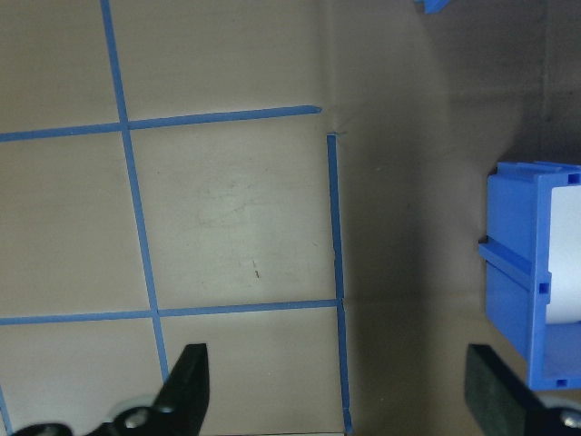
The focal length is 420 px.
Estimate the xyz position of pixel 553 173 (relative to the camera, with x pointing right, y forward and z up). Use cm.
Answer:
(22.8, 36.9, 3.9)

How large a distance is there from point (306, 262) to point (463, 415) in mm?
295

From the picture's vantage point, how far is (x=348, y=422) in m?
0.56

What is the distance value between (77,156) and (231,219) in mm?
197

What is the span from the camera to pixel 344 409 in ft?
1.84

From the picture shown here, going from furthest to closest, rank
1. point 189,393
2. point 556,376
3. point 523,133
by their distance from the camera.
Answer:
1. point 523,133
2. point 556,376
3. point 189,393

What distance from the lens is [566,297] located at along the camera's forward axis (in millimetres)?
505

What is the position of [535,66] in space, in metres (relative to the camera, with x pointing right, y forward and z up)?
(0.262, 0.455, 0.165)

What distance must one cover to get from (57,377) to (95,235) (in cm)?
21.5

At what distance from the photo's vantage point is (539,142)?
0.47 meters

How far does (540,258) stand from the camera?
0.38 metres

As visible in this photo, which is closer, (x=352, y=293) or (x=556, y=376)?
(x=556, y=376)

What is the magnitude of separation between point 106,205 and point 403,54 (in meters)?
0.39

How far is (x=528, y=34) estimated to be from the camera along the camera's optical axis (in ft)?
1.47

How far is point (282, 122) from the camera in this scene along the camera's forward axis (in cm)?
48.1

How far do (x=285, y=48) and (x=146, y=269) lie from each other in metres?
0.31

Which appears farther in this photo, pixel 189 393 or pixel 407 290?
pixel 407 290

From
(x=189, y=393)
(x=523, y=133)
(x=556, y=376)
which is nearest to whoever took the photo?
(x=189, y=393)

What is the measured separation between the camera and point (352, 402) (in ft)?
1.83

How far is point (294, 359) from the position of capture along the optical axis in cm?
54.7

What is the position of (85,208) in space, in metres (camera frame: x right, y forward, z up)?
(-0.256, 0.515, 0.012)

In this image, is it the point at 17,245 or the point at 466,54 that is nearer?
the point at 466,54

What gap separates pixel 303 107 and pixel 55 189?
12.45 inches
